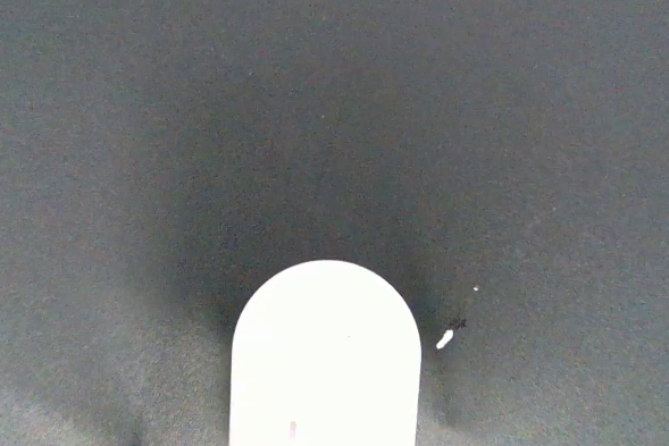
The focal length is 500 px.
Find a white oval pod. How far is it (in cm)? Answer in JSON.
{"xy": [325, 387], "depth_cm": 9.6}
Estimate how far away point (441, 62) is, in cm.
11.7
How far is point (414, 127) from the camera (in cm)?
11.8
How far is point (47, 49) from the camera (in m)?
0.11
